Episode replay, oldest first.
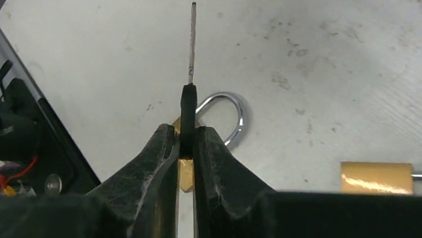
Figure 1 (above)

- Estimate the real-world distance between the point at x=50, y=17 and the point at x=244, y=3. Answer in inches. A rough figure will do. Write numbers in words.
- Twelve inches.
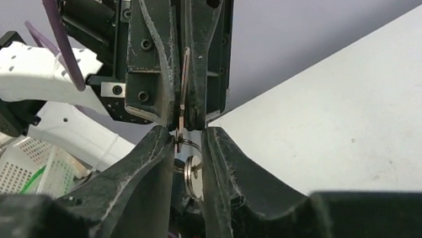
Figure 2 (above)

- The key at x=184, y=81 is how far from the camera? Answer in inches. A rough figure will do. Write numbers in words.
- Six inches.
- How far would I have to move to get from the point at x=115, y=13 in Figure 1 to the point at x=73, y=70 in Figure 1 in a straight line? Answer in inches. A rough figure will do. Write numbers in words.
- Four inches.
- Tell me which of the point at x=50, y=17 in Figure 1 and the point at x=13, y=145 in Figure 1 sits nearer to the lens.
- The point at x=13, y=145 in Figure 1.
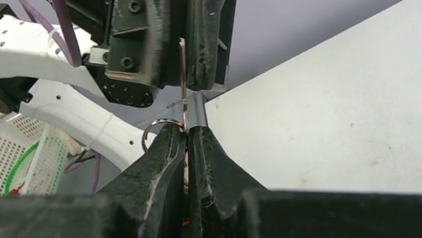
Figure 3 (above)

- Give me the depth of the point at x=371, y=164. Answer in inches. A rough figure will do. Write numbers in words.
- Twenty-one inches.
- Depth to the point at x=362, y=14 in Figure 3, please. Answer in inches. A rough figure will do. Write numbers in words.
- Thirty inches.
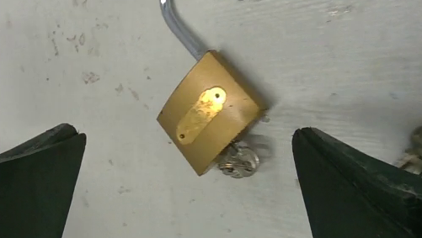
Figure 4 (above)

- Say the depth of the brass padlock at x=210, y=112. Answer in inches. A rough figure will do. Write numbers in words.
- Nine inches.
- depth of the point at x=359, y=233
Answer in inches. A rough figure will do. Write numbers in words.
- Four inches.
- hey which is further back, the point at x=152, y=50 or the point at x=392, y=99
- The point at x=152, y=50.
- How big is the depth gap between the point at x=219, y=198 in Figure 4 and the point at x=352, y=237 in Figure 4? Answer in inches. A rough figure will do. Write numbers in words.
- Six inches.
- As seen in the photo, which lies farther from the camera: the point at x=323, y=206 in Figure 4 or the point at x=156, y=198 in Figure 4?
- The point at x=156, y=198 in Figure 4.
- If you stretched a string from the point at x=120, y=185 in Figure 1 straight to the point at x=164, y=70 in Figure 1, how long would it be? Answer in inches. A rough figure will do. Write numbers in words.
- Thirteen inches.
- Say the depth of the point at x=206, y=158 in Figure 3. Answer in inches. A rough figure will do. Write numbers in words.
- Four inches.
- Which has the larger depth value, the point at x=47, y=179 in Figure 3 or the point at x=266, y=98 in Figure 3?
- The point at x=47, y=179 in Figure 3.
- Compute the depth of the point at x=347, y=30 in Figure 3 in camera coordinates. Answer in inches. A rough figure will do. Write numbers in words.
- Twenty-nine inches.
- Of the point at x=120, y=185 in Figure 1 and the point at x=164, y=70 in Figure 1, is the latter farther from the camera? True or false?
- True.
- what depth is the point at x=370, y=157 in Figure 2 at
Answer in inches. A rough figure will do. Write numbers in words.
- Twenty-two inches.
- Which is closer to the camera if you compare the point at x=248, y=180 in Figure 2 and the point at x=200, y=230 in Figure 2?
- The point at x=248, y=180 in Figure 2.
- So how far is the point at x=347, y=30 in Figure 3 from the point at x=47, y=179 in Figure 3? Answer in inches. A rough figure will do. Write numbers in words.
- Twenty-nine inches.
